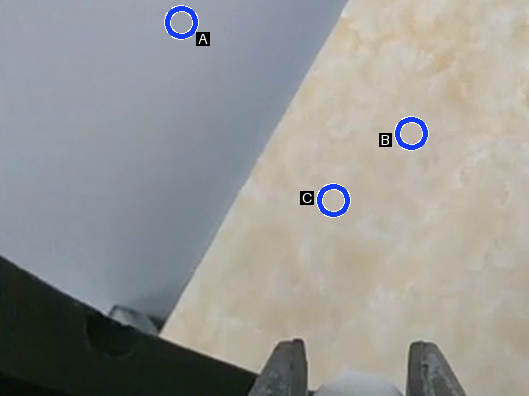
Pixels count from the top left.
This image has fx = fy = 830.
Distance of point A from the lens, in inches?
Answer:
23.0
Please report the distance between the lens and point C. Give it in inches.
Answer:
19.5
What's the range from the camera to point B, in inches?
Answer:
18.3
